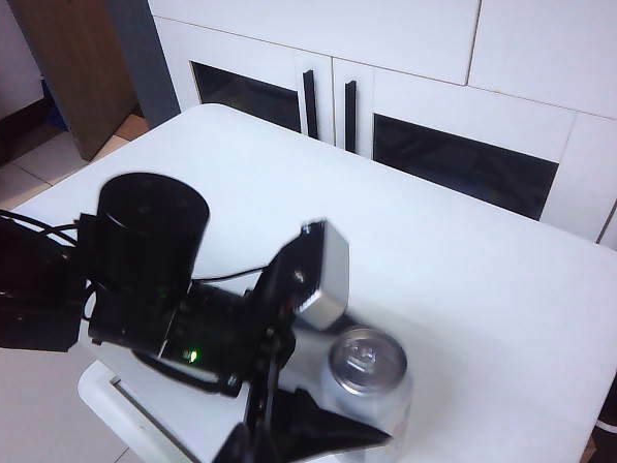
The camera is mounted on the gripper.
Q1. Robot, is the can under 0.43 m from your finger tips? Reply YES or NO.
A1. YES

